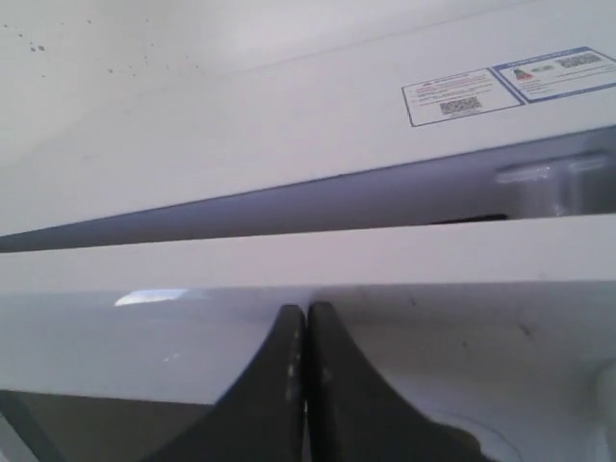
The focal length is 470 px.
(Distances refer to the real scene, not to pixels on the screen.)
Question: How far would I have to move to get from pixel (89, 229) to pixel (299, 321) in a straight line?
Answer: 13.7 cm

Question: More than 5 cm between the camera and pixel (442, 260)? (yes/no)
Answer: yes

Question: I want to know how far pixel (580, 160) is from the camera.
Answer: 16.0 cm

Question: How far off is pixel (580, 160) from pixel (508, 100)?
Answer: 4.6 cm

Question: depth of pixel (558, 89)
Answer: 19.0 cm

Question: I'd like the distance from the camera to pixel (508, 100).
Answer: 19.5 cm

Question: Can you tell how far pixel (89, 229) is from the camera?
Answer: 20.5 cm

